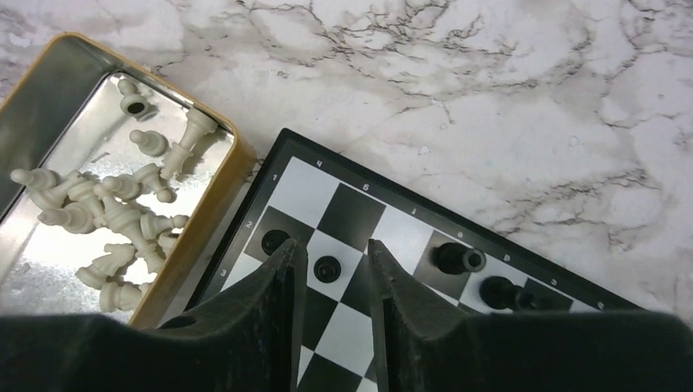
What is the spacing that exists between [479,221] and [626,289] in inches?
4.18

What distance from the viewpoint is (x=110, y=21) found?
10.23 inches

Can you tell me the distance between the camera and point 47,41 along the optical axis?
0.842 ft

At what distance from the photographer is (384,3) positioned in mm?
268

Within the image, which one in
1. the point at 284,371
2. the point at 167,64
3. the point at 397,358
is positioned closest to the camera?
the point at 397,358

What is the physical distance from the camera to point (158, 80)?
0.21 m

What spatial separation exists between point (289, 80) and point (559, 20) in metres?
0.20

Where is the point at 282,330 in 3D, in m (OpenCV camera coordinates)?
(-0.016, 0.034, 0.097)

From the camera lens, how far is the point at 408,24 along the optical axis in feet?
0.87

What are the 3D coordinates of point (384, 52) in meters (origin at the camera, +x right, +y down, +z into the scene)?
(0.026, -0.098, 0.263)

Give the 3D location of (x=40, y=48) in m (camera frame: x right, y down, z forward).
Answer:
(-0.203, -0.098, 0.256)

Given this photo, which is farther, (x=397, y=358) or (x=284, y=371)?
(x=284, y=371)

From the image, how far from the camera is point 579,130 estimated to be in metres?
0.26

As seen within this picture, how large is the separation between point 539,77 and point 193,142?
0.765 ft

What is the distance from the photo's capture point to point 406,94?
26.0 centimetres

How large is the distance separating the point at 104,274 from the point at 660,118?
37.5 centimetres

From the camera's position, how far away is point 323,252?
9.00 inches

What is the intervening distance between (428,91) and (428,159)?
1.86 inches

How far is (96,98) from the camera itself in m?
0.25

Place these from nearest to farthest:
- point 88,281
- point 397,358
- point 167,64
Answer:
point 397,358 < point 88,281 < point 167,64

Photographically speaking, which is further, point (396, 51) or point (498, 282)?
point (396, 51)

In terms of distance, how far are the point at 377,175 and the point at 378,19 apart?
11.4cm

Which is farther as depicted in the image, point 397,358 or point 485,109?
point 485,109
